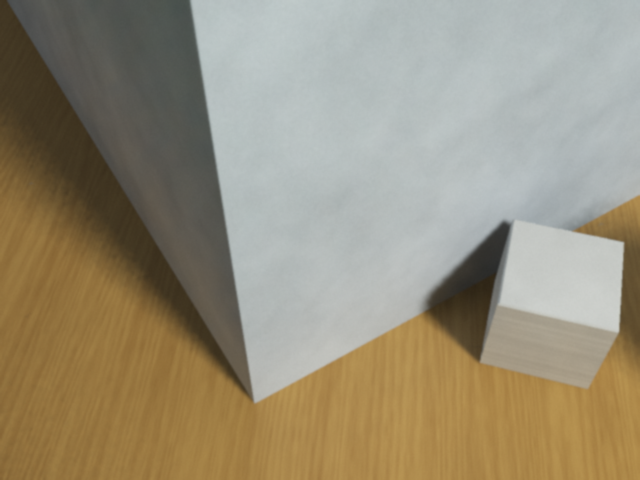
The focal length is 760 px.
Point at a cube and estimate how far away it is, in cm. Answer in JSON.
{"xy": [554, 304], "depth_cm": 30.2}
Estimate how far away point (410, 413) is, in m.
0.323
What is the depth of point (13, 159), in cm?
42.1
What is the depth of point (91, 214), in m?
0.395
